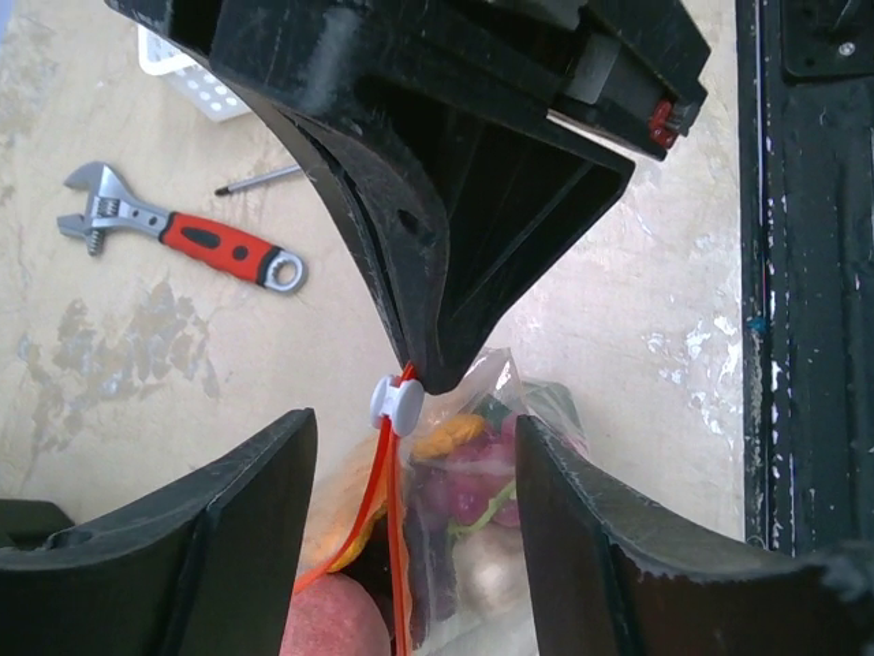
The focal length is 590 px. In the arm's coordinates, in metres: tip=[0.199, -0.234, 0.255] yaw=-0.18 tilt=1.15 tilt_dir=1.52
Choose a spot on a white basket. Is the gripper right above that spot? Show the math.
White basket: pixel (164, 62)
Going straight down, the gripper lands at: (531, 477)
Gap right in the image ≈ -0.244 m
Gap up in the image ≈ 0.289 m
Image right, in the arm's axes = (cos(yaw), sin(yaw)) = (cos(-0.18), sin(-0.18)) = (0.984, -0.179)
Image up, in the arm's axes = (-sin(yaw), cos(yaw)) = (0.179, 0.984)
Move = gap right · image right + gap up · image up = -0.244 · (0.984, -0.179) + 0.289 · (0.179, 0.984) = (-0.188, 0.328) m
Target = tip + move = (0.199, -0.234) + (-0.188, 0.328) = (0.011, 0.094) m
Distance to move = √((-0.188)² + 0.328²) = 0.378 m
Lined up (within 0.02 m)? 0.378 ≥ 0.02, so no
